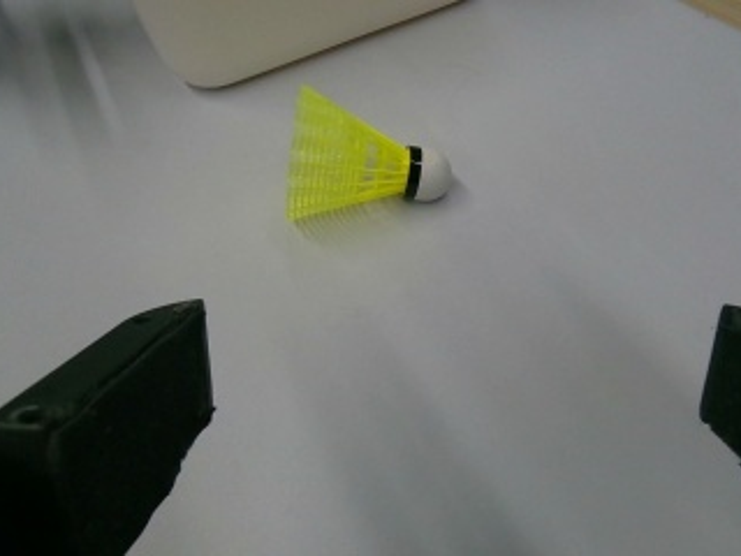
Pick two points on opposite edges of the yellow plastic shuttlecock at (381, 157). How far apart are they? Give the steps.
Real span ~ 7.6 cm
Edges: (293, 152), (448, 162)
Apparent span = sqrt((448 - 293)**2 + (162 - 152)**2) = 155 px
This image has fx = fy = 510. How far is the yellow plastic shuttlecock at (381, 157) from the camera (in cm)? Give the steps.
Depth = focal length * real span / apparent span = 510 * 7.6 / 155 = 25.0 cm
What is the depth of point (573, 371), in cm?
20.2
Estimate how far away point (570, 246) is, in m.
0.24
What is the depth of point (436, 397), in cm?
20.0
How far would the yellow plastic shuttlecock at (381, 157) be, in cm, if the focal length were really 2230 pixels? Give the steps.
Depth = focal length * real span / apparent span = 2230 * 7.6 / 155 = 109.3 cm
